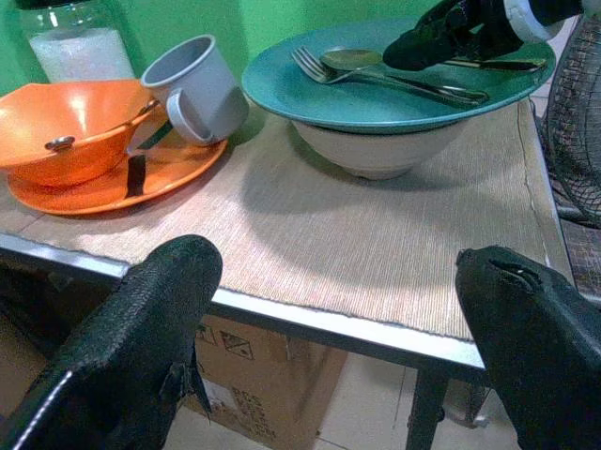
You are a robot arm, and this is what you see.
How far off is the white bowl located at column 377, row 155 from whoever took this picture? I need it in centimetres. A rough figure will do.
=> 25 centimetres.
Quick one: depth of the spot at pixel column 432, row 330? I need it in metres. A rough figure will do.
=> 0.20 metres.
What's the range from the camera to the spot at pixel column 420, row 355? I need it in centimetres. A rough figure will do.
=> 19 centimetres.
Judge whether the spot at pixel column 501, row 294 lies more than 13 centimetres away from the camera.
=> No.
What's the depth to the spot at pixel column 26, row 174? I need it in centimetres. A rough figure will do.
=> 29 centimetres.
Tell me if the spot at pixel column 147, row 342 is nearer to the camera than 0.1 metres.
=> Yes.
